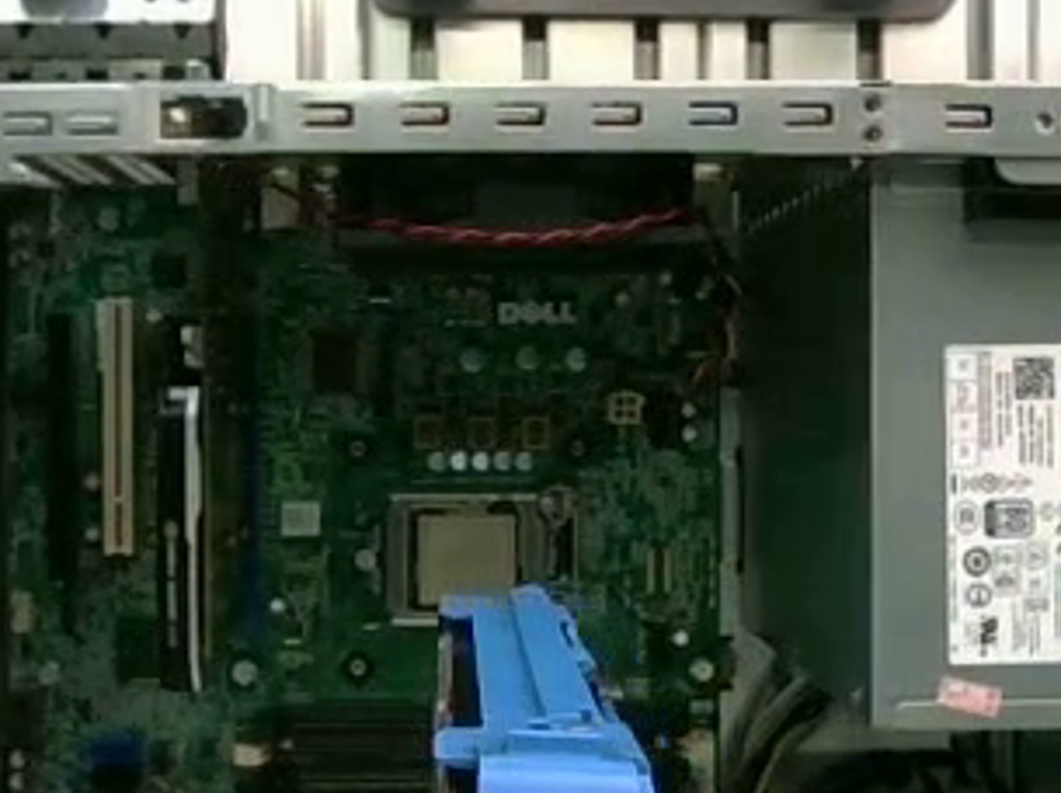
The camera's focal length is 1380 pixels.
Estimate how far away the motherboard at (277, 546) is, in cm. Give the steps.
Physical span ~ 24.4 cm
Edge pixels: (8, 546), (721, 546)
Apparent span = 721 - 8 = 713 px
Depth = focal length * physical span / apparent span = 1380 * 24.4 / 713 = 47.2 cm
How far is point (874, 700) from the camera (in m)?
0.333
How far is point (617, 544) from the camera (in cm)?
47.4
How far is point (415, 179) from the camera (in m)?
0.331
